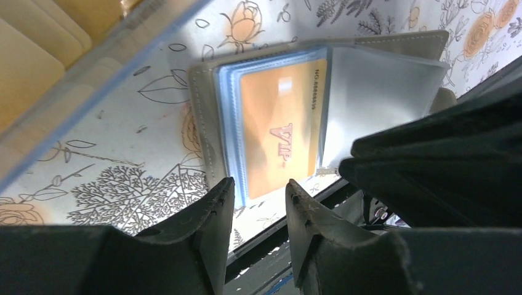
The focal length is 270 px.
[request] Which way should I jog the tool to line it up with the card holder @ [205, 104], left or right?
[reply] Left
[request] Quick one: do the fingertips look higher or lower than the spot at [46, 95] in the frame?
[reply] Lower
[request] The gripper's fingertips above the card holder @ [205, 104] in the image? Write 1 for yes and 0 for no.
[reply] 0
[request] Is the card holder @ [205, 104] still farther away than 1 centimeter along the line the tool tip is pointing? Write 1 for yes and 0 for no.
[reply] 1
